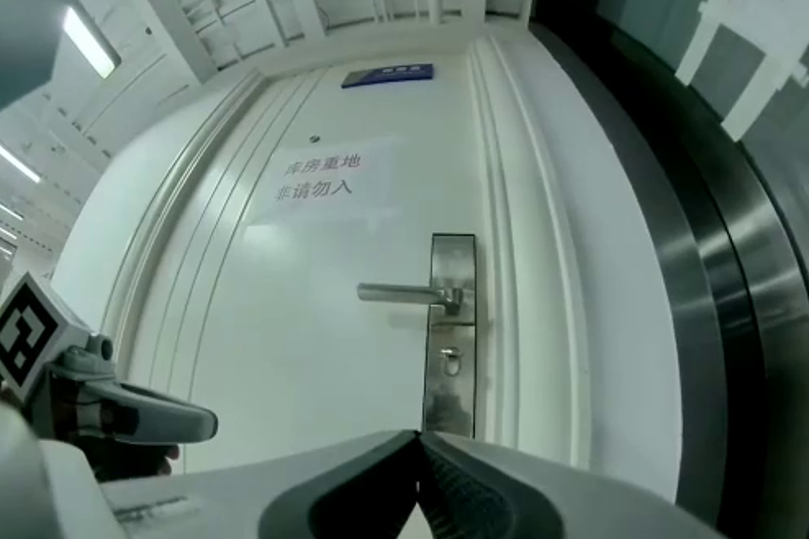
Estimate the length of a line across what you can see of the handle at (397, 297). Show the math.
Actual size ~ 12.7 cm
Opposite edges: (358, 295), (461, 301)
Size in the image = sqrt((461 - 358)**2 + (301 - 295)**2) = 103 px
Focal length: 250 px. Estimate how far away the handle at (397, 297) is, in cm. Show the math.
Distance = focal length * actual size / size in the image = 250 * 12.7 / 103 = 30.8 cm
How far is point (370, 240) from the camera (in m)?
0.403
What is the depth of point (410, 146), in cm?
46.6
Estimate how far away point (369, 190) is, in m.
0.437
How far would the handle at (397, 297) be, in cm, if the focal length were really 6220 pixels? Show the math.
Distance = focal length * actual size / size in the image = 6220 * 12.7 / 103 = 766.9 cm
